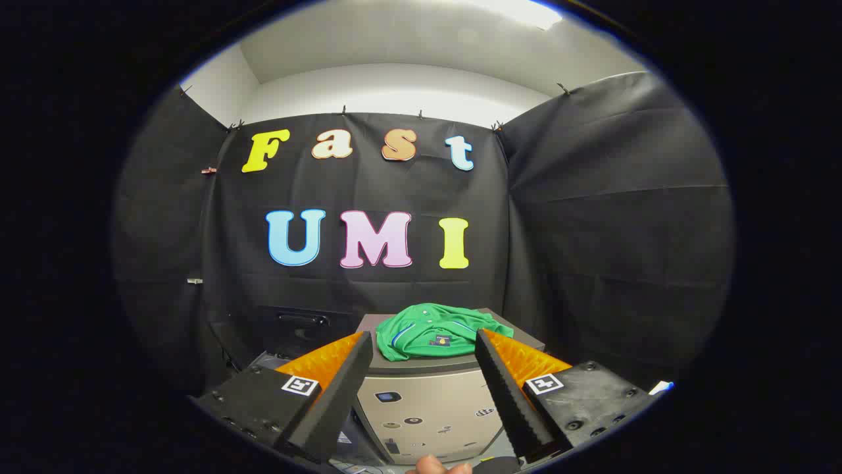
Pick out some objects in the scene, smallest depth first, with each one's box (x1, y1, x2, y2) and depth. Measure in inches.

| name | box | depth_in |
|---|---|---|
| green shirt | [376, 303, 514, 361] | 15.0 |
| blue letter | [266, 209, 326, 266] | 34.8 |
| yellow letter | [242, 129, 290, 173] | 35.1 |
| yellow letter | [312, 129, 353, 159] | 39.8 |
| pink letter | [340, 211, 412, 268] | 41.0 |
| yellow letter | [439, 218, 468, 269] | 42.8 |
| yellow letter | [382, 129, 417, 161] | 42.8 |
| black curtain | [203, 113, 509, 360] | 43.9 |
| blue letter | [445, 136, 474, 171] | 45.2 |

